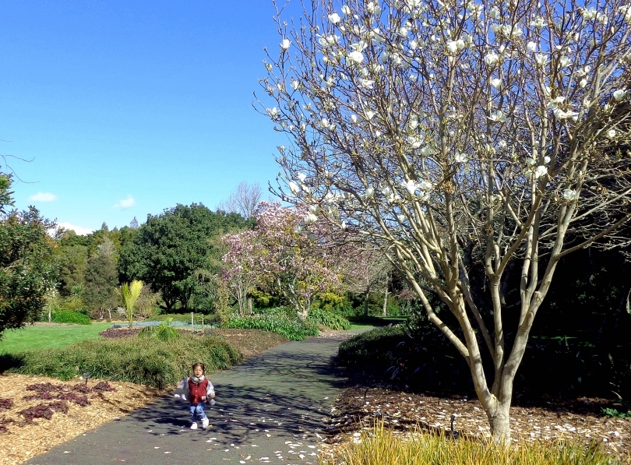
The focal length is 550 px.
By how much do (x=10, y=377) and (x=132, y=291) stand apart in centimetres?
1359

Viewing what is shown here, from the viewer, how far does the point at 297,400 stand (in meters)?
9.51

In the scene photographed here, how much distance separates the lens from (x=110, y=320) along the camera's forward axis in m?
31.6

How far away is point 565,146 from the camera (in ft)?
21.1

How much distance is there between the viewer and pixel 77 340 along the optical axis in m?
15.9

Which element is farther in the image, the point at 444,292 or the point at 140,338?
the point at 140,338

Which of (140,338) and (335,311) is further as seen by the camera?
(335,311)

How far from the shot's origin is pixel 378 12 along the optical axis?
18.3 feet

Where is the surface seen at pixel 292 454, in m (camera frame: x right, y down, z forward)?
(-0.27, 2.56, 6.22)

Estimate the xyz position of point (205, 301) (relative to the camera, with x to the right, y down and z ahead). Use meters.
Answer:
(-7.55, 4.76, 37.03)

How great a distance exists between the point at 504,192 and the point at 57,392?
281 inches

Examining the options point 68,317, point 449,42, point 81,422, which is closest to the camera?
point 449,42

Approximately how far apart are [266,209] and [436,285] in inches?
831

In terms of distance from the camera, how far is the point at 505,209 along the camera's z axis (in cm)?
606

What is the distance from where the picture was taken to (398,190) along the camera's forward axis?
18.6 ft

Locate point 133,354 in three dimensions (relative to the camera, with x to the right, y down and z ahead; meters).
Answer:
(-3.66, 2.45, 10.82)

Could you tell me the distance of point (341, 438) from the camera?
22.3 ft

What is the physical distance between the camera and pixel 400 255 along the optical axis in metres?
6.05

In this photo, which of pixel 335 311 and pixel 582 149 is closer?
pixel 582 149

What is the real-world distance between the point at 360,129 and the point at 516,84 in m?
1.65

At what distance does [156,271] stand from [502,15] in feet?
123

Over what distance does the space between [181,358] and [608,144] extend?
9.20 m

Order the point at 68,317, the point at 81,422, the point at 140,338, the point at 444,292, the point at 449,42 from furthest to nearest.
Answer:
the point at 68,317 → the point at 140,338 → the point at 81,422 → the point at 444,292 → the point at 449,42
